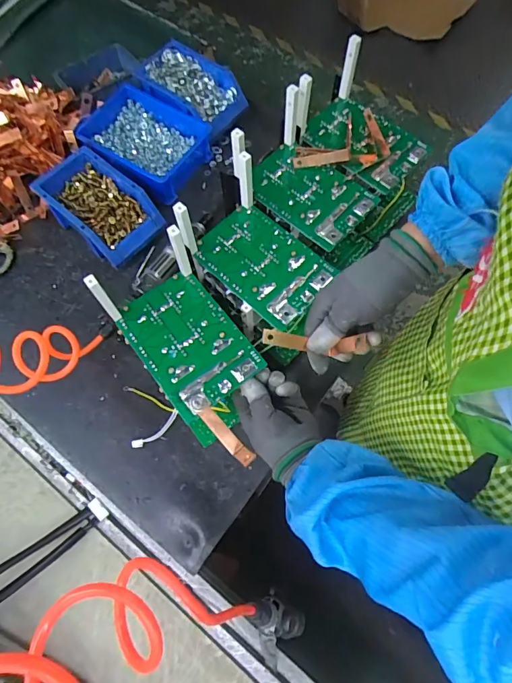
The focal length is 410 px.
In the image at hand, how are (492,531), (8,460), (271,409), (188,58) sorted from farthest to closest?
(188,58) > (8,460) > (271,409) > (492,531)

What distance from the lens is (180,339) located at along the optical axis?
0.48m

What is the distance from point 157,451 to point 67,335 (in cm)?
19.3

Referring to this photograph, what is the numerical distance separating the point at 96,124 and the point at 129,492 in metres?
0.60

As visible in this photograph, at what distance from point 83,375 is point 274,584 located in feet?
2.54

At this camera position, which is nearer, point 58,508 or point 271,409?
point 271,409

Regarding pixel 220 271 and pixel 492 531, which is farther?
pixel 220 271

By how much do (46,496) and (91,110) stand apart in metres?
0.62

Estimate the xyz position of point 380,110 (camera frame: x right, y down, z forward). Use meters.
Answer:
(0.513, -0.953, 1.706)

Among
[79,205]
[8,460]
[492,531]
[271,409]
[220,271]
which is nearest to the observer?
[492,531]

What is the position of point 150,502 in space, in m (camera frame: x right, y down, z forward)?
(-0.138, 0.212, 0.542)

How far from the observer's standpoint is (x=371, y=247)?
0.63 metres

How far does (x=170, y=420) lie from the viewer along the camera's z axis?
574 mm

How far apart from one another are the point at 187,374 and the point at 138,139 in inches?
19.79

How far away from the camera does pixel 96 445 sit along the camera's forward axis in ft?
1.86

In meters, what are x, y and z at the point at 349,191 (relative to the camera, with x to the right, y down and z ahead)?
(0.126, -0.201, 0.554)

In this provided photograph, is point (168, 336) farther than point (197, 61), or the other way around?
point (197, 61)

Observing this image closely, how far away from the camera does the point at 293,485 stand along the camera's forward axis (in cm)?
39.6

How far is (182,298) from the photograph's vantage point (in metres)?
0.51

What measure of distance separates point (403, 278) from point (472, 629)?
271 mm

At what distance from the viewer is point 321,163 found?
567 millimetres

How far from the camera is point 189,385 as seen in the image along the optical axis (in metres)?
0.46

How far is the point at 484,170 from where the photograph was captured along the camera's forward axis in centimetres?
35.0
